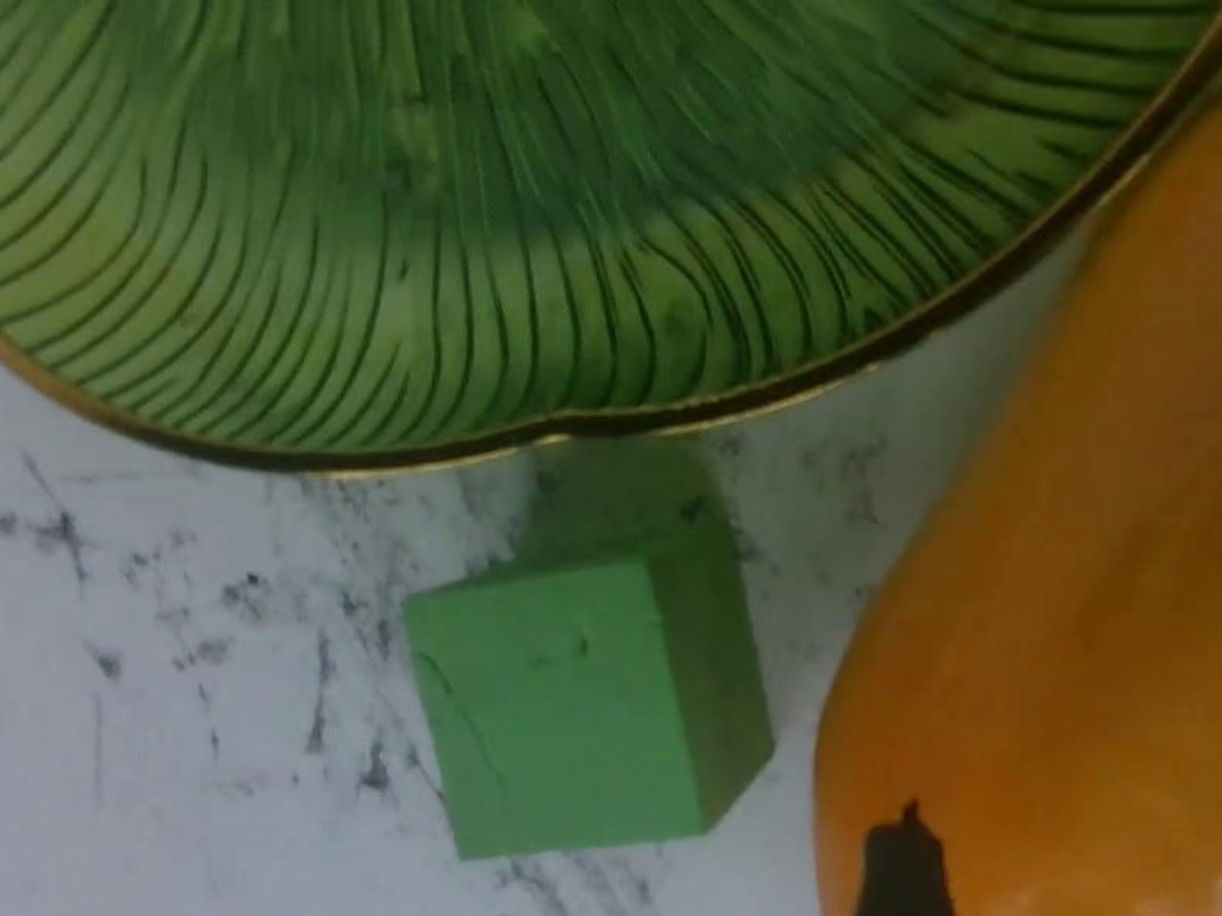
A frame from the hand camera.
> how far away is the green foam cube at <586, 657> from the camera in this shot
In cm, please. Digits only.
17.2
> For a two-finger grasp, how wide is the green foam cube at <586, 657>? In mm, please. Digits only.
45
